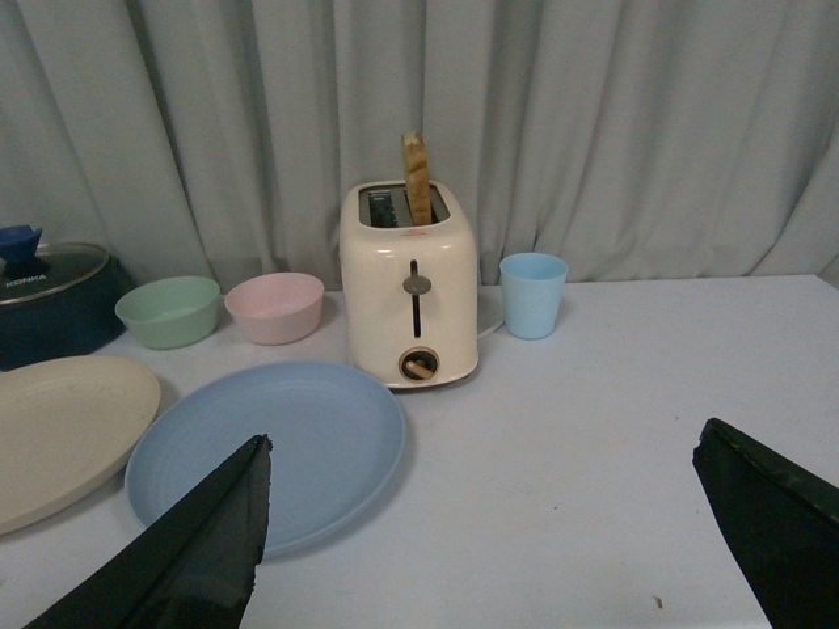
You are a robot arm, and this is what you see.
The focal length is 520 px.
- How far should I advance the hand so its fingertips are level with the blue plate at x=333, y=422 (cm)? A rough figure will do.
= 30
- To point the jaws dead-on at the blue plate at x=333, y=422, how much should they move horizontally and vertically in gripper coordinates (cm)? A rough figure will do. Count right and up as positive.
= [-9, -26]
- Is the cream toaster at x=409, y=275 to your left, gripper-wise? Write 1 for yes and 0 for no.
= 1
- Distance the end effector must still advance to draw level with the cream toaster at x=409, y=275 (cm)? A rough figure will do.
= 35
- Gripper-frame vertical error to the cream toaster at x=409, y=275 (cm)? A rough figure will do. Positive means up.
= -13
